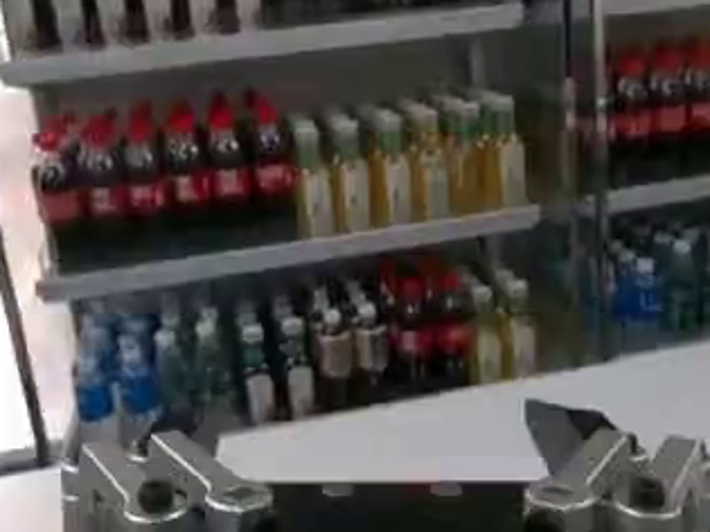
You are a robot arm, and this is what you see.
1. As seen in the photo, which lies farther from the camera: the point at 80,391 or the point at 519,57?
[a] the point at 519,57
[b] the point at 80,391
[a]
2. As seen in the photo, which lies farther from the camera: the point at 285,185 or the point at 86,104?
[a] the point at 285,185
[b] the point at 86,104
[b]
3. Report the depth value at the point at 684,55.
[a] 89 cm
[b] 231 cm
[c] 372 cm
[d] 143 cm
[d]
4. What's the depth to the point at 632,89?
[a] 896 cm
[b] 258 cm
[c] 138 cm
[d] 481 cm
[c]
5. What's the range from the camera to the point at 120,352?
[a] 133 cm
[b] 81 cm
[a]
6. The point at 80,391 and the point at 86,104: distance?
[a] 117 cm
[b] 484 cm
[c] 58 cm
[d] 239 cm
[c]
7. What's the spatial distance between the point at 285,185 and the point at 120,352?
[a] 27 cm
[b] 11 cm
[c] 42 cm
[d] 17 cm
[c]
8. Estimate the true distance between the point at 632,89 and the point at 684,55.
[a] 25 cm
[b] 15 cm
[b]
